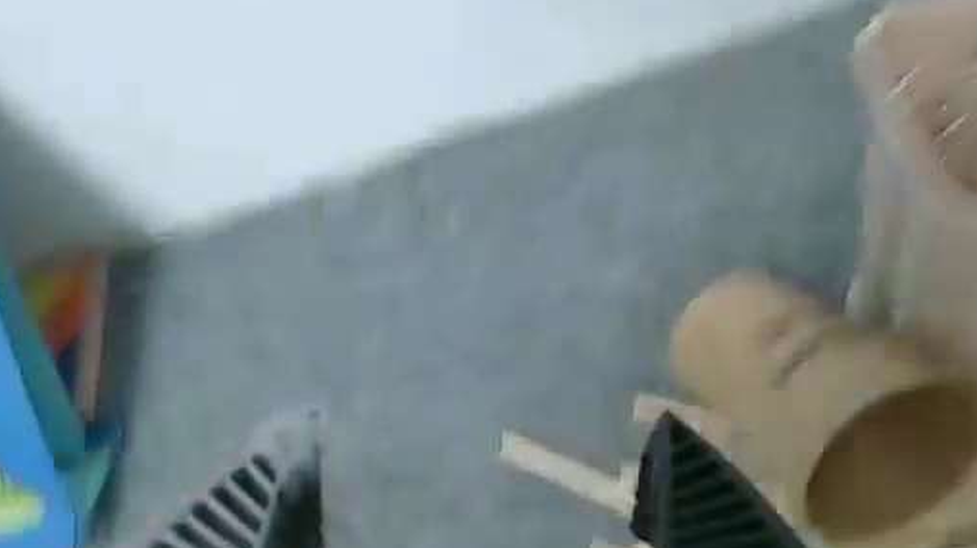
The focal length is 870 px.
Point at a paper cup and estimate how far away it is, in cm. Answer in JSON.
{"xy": [868, 431], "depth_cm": 32.5}
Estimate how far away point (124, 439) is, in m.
0.481
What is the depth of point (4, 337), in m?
0.420
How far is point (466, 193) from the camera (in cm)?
46.6
